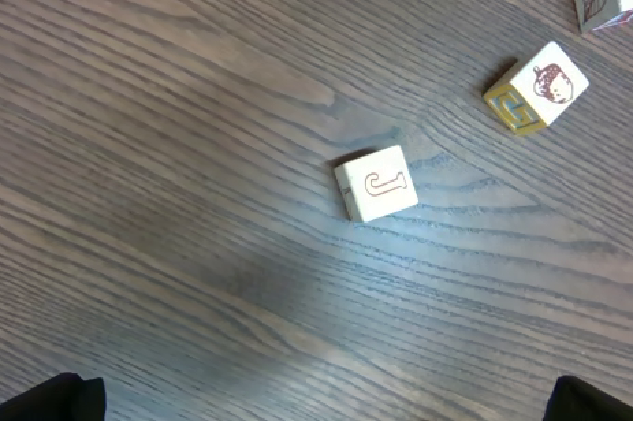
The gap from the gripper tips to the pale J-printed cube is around 13.7 cm.
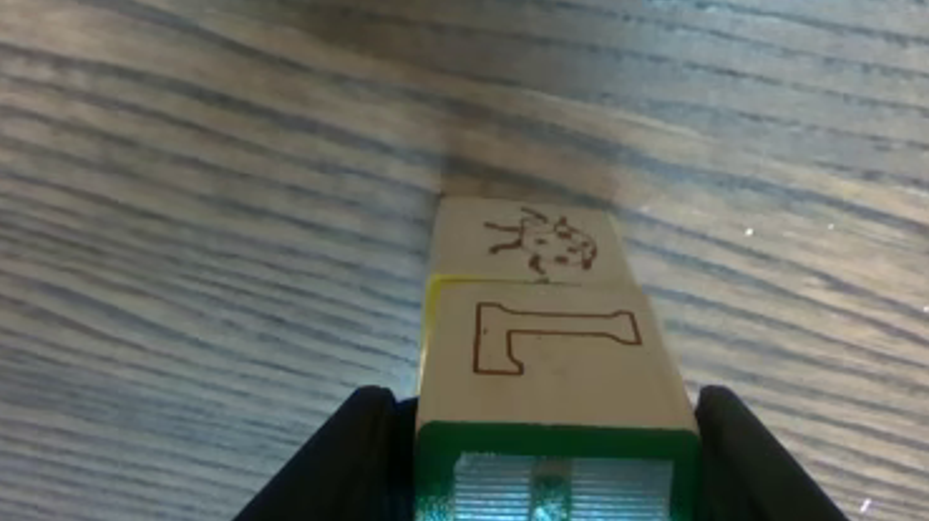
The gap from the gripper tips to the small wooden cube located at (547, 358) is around 1.0 cm.
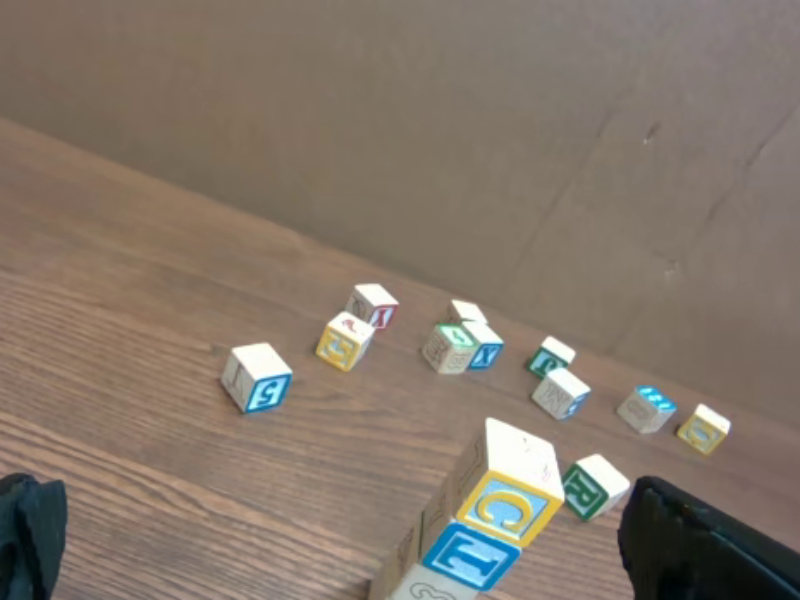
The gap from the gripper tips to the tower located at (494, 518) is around 13.6 cm.
